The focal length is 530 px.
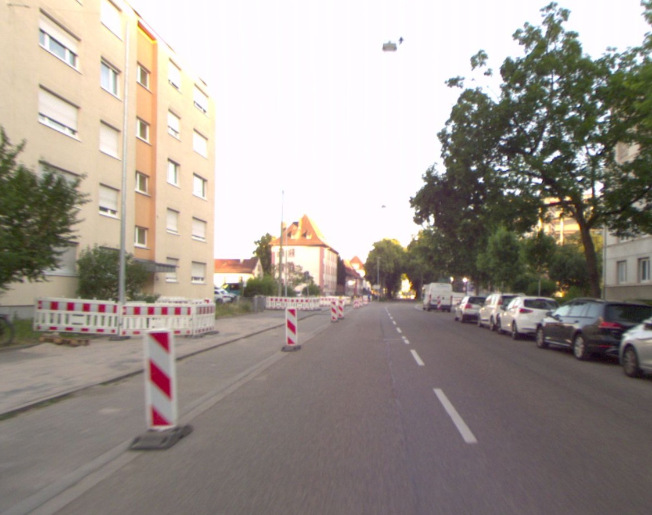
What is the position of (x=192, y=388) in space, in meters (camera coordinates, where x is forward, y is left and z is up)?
(9.50, 2.31, -2.37)

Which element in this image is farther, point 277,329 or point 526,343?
point 277,329

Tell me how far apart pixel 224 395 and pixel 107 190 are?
1869 cm

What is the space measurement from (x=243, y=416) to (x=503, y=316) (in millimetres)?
14091

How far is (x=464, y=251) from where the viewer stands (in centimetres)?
4939

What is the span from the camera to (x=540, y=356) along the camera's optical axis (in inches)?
512

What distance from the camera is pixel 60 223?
1437cm

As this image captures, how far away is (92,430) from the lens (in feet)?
21.8

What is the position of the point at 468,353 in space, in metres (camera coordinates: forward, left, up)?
(13.51, -3.84, -2.55)

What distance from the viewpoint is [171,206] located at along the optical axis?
30.9 meters

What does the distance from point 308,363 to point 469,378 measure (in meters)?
4.20

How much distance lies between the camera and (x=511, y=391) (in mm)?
8411

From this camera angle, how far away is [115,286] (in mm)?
21756

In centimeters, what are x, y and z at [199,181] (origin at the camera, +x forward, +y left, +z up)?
(3585, 793, 479)

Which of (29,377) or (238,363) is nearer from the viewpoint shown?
(29,377)

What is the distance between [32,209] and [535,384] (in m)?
12.5

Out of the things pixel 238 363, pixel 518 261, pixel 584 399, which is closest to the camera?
pixel 584 399

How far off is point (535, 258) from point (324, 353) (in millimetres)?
21111

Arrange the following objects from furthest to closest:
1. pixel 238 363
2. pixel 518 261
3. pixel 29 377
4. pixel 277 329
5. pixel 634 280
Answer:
pixel 518 261 > pixel 634 280 > pixel 277 329 > pixel 238 363 > pixel 29 377

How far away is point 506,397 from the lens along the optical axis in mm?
7914

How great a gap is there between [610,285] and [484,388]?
115 ft

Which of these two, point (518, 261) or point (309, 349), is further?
point (518, 261)

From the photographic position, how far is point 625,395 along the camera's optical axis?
790cm
